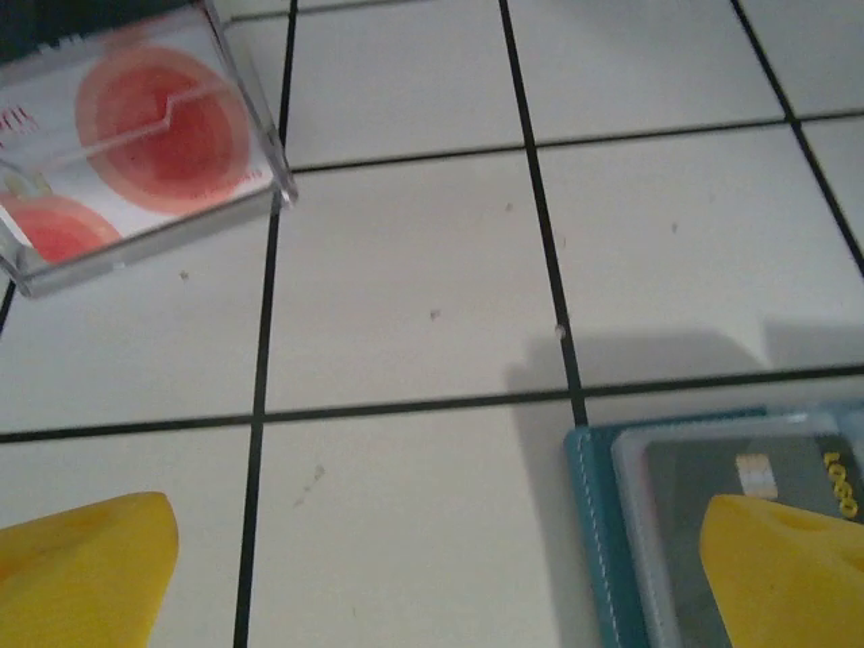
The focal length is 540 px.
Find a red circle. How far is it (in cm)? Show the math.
Pixel: (184, 168)
Edges: (116, 192), (208, 69)
Size in pixels = √((208 - 116)² + (192 - 69)²) = 154 px
Physical size ≈ 5.3 cm
Distance from the camera = focal length × physical size / size in pixels = 540 × 5.3 / 154 = 18.6 cm
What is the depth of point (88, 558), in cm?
7.2
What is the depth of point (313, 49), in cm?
24.2
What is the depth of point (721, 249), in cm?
18.0
